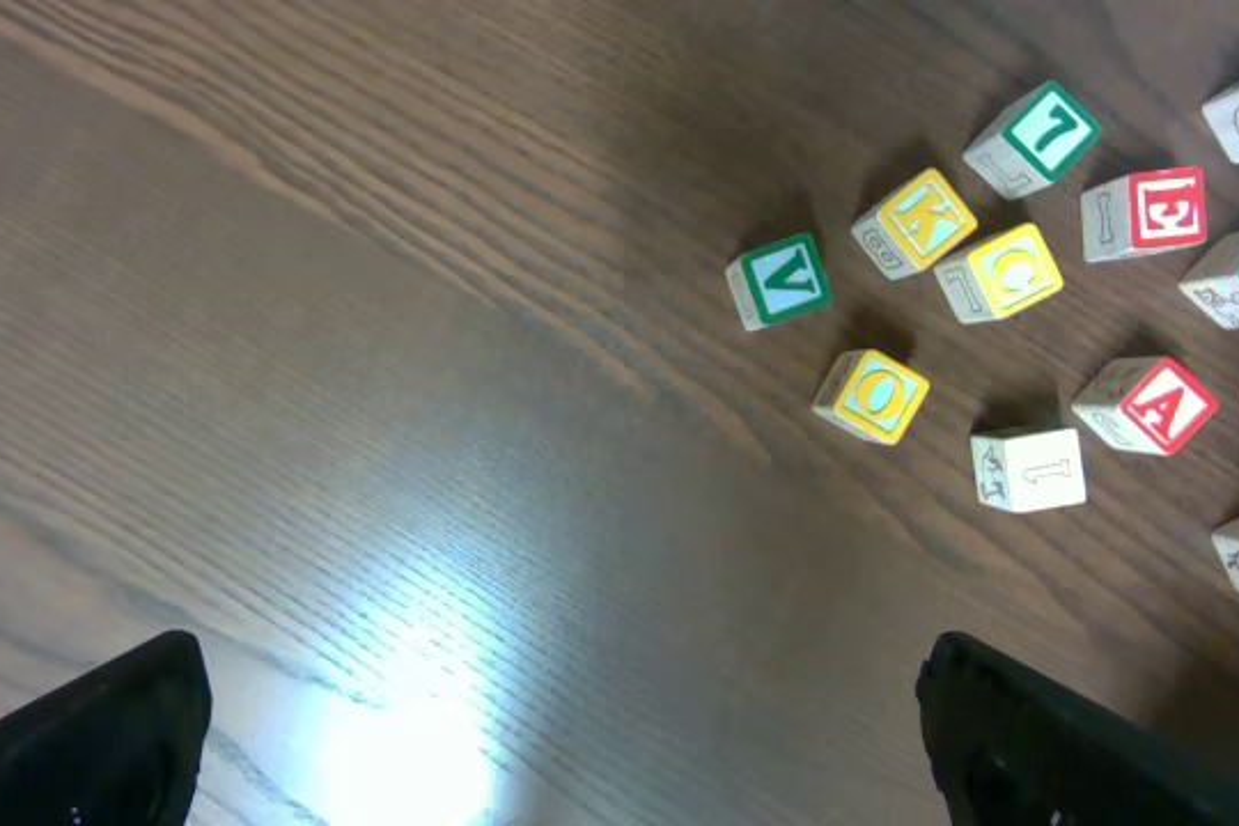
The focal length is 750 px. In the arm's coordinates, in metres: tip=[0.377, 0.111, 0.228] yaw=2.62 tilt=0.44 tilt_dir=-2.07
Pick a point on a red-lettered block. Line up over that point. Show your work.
Red-lettered block: pixel (1143, 214)
Spot straight below the gripper: (557, 482)
Gap right in the image ≈ 0.230 m
Gap up in the image ≈ 0.112 m
Image right, in the arm's axes = (cos(yaw), sin(yaw)) = (cos(2.62), sin(2.62)) = (-0.867, 0.498)
Image up, in the arm's axes = (-sin(yaw), cos(yaw)) = (-0.498, -0.867)
Move = gap right * image right + gap up * image up = 0.230 * (-0.867, 0.498) + 0.112 * (-0.498, -0.867) = (-0.255, 0.017) m
Target = tip + move = (0.377, 0.111) + (-0.255, 0.017) = (0.122, 0.128) m
Distance to move = sqrt((-0.255)^2 + 0.017^2) = 0.256 m
Lined up before moving (within 0.02 m)? 0.256 >= 0.02, so no
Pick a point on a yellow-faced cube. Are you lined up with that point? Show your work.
Yellow-faced cube: pixel (996, 276)
Spot straight below the gripper: (557, 482)
Gap right in the image ≈ 0.173 m
Gap up in the image ≈ 0.088 m
Image right, in the arm's axes = (cos(yaw), sin(yaw)) = (cos(2.62), sin(2.62)) = (-0.867, 0.498)
Image up, in the arm's axes = (-sin(yaw), cos(yaw)) = (-0.498, -0.867)
Move = gap right * image right + gap up * image up = 0.173 * (-0.867, 0.498) + 0.088 * (-0.498, -0.867) = (-0.194, 0.010) m
Target = tip + move = (0.377, 0.111) + (-0.194, 0.010) = (0.183, 0.121) m
Distance to move = sqrt((-0.194)^2 + 0.010^2) = 0.194 m
Lined up (within 0.02 m)? 0.194 >= 0.02, so no
